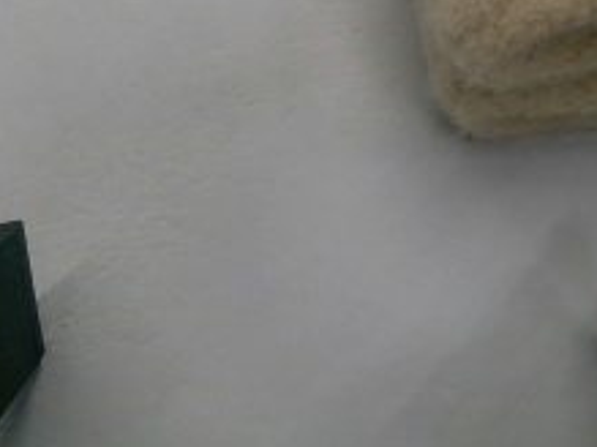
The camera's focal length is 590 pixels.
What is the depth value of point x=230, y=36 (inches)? approximately 5.0 in
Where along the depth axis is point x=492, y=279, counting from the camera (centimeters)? approximately 10.4 cm
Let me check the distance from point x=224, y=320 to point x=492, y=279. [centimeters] approximately 4.7 cm
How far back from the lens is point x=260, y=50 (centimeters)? approximately 12.6 cm
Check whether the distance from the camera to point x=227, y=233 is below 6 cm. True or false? false
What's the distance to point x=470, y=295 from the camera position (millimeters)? approximately 102 mm
